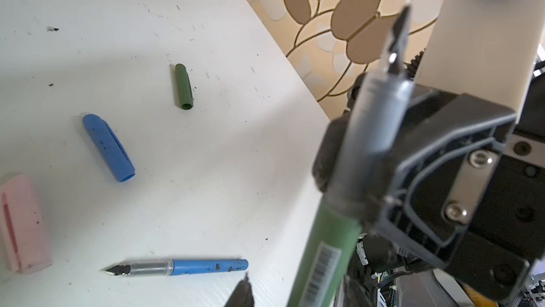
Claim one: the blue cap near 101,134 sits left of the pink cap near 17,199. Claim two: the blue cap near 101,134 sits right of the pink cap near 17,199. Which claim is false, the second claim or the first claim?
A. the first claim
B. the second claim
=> A.
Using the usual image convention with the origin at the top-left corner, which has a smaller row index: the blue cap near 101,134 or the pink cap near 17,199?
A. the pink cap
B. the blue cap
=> B.
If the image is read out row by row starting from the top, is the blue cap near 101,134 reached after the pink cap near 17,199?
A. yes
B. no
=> B.
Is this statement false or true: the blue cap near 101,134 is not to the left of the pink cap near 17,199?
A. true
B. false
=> A.
